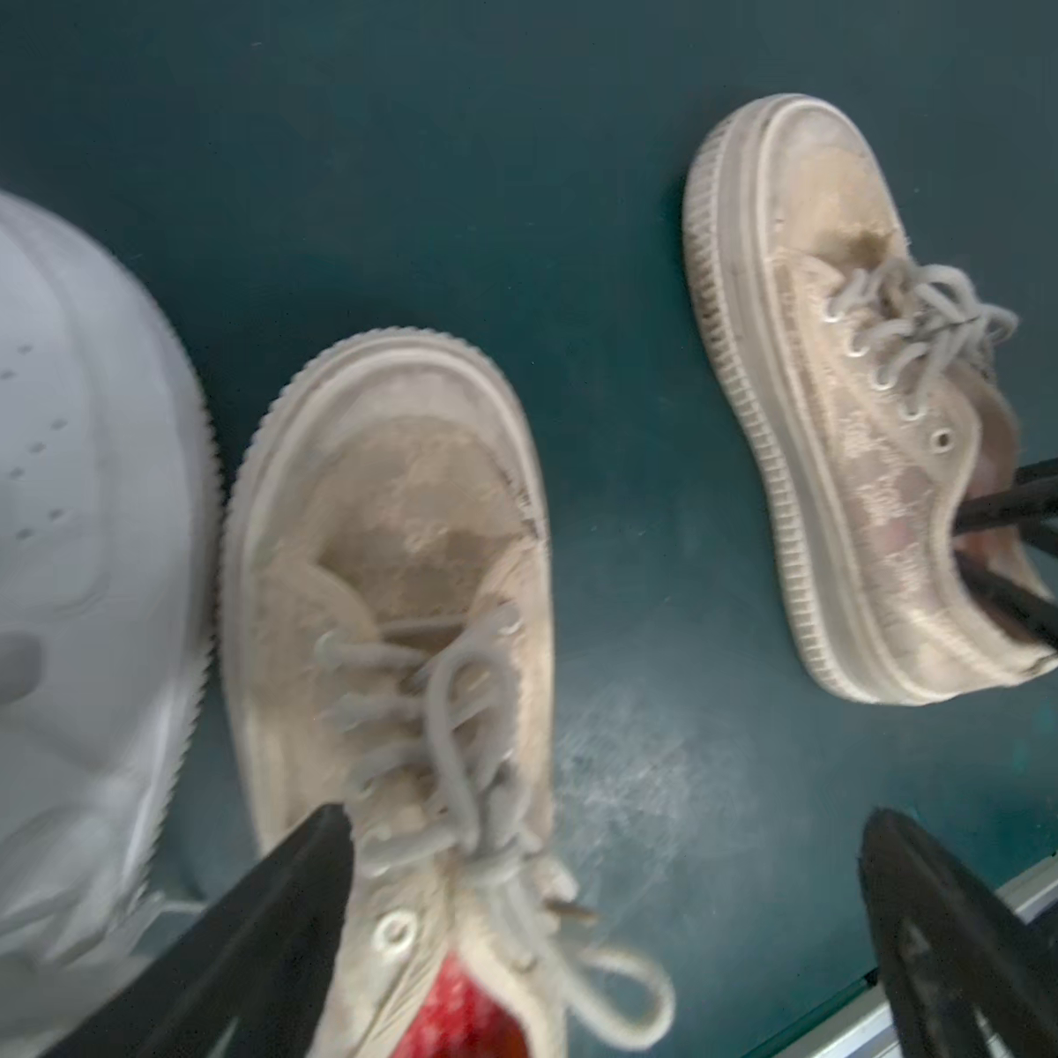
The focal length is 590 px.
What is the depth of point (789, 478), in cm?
24.4
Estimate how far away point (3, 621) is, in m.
0.12
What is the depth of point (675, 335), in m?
0.26
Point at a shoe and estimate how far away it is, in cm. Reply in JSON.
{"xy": [849, 336], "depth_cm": 22.6}
